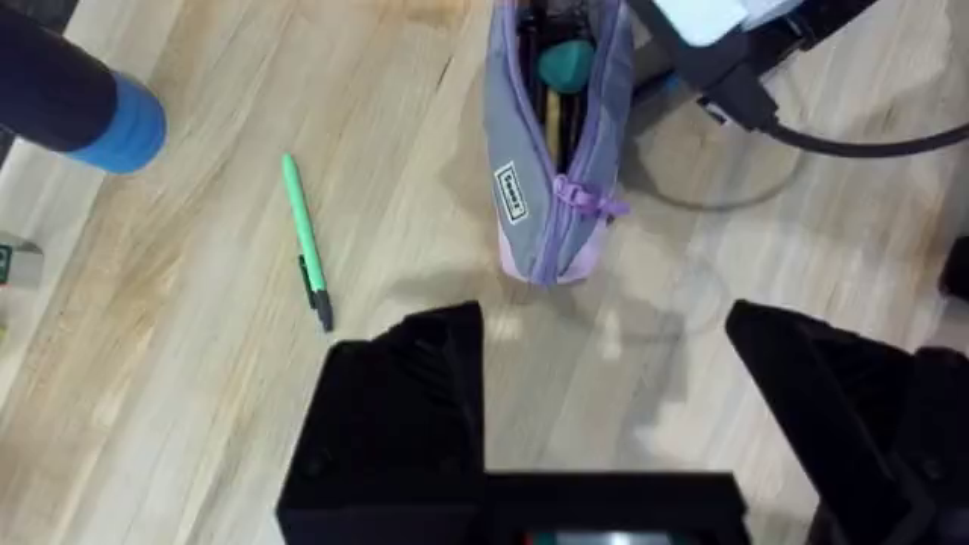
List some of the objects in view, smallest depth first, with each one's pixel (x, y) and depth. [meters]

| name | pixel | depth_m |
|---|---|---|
| gray pencil case | [554, 223] | 0.348 |
| green pen | [311, 267] | 0.427 |

